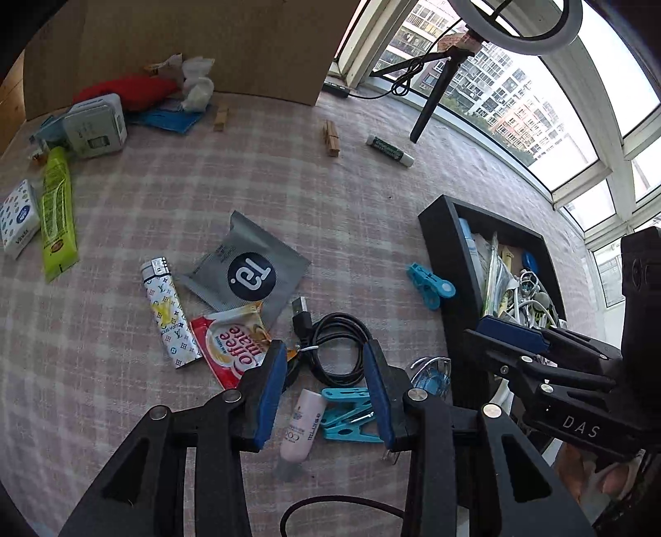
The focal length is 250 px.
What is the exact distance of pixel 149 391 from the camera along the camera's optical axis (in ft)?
0.44

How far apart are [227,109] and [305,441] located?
335 mm

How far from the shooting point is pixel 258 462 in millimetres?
143

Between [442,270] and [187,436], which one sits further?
[442,270]

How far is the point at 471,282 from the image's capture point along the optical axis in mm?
209

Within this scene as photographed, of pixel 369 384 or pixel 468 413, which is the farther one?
pixel 369 384

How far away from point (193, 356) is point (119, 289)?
82mm

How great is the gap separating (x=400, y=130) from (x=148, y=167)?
36.1 centimetres

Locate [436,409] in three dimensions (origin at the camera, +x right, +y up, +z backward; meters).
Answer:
(0.034, -0.040, -0.066)

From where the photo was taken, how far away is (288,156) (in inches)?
9.55

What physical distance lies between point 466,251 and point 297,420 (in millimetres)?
210

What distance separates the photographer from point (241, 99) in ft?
0.83

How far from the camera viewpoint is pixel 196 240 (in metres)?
0.18

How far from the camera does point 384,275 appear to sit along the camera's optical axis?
9.21 inches

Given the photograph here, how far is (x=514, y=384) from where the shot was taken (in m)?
0.09

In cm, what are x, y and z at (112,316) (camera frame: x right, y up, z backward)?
(-16.0, -2.7, -13.8)

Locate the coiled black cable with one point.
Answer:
(337,349)

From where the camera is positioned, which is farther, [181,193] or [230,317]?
[181,193]
